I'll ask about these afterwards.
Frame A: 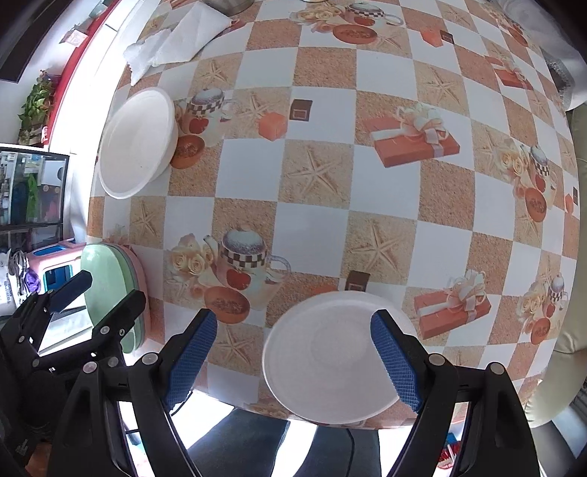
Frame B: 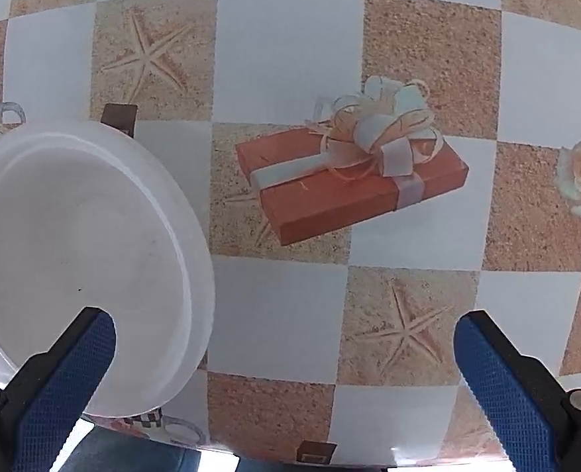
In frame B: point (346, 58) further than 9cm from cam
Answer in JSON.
{"value": true}
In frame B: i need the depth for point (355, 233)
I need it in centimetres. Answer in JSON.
{"value_cm": 22.7}
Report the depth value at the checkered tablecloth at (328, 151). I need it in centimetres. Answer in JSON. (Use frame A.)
{"value_cm": 19.1}
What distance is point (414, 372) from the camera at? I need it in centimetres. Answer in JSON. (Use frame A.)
{"value_cm": 6.3}
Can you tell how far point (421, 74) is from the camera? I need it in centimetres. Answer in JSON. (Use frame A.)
{"value_cm": 16.4}
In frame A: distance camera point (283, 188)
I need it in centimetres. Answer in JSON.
{"value_cm": 20.2}
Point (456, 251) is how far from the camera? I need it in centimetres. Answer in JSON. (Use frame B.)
{"value_cm": 22.5}
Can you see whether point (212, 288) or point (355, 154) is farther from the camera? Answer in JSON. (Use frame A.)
{"value": "point (212, 288)"}
